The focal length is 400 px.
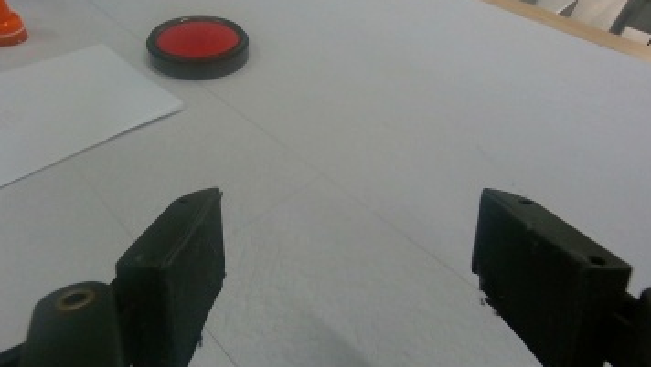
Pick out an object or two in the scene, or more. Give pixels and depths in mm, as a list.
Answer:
- sheet (28, 115): 219 mm

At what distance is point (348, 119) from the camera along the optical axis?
243 millimetres

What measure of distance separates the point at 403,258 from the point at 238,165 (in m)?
0.096

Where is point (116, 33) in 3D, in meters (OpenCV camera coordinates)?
(-0.157, -0.112, 0.294)

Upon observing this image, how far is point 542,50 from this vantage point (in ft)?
1.091

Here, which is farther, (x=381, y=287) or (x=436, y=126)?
(x=436, y=126)

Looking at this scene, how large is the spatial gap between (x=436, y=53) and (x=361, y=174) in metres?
0.155

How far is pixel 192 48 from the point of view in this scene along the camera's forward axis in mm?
264

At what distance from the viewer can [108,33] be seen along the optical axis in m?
0.293

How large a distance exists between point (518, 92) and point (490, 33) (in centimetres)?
9.1

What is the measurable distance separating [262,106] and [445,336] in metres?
0.164

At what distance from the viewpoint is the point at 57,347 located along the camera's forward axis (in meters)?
0.053

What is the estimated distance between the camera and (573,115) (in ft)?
0.878

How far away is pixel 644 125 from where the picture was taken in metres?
0.268

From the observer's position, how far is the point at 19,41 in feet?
0.890

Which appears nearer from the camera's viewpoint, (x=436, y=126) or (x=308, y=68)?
(x=436, y=126)

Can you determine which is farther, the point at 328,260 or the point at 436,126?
the point at 436,126

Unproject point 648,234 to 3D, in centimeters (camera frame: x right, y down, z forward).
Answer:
(15.9, 2.5, 19.9)
